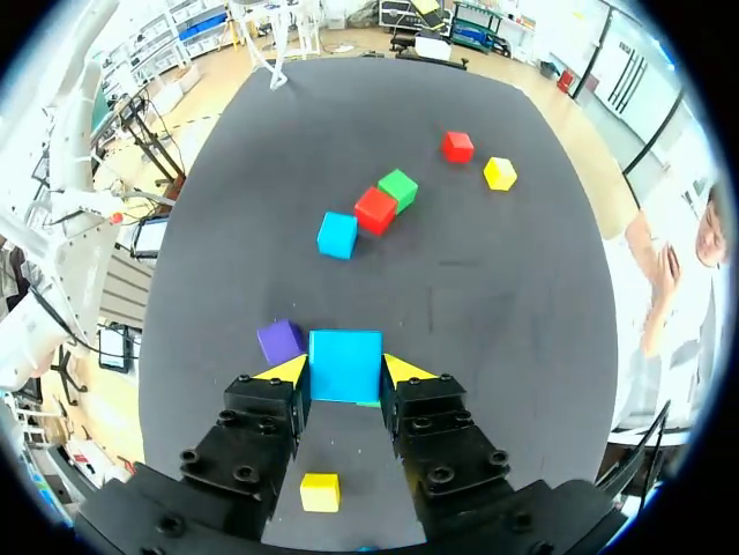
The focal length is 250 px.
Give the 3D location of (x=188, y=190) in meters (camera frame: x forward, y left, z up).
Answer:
(0.278, 0.235, 0.112)

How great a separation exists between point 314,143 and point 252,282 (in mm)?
199

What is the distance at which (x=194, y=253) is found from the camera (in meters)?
0.244

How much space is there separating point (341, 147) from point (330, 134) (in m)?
0.032

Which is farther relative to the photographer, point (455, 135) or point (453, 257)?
point (455, 135)

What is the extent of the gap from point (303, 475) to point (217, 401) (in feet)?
0.366

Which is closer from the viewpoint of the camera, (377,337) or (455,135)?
(377,337)

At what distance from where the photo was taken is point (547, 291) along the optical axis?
223 mm

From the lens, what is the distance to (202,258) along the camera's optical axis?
24.2 cm

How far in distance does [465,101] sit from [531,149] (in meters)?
0.150

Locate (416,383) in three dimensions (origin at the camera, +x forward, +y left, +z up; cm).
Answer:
(7.3, -2.1, -3.8)

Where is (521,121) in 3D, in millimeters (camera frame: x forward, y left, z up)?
(329, -330, 289)

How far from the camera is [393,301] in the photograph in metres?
0.225

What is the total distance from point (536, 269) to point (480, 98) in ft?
1.177

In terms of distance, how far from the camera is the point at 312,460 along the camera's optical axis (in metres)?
0.173

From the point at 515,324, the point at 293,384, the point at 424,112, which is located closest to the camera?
the point at 293,384

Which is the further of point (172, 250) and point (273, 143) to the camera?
point (273, 143)

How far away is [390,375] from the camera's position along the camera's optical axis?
81 mm

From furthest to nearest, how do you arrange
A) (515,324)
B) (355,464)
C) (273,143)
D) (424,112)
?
(424,112), (273,143), (515,324), (355,464)

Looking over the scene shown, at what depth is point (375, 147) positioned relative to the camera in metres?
0.291

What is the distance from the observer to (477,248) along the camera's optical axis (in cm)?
24.2

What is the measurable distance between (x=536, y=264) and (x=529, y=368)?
0.404ft

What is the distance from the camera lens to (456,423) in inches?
2.29
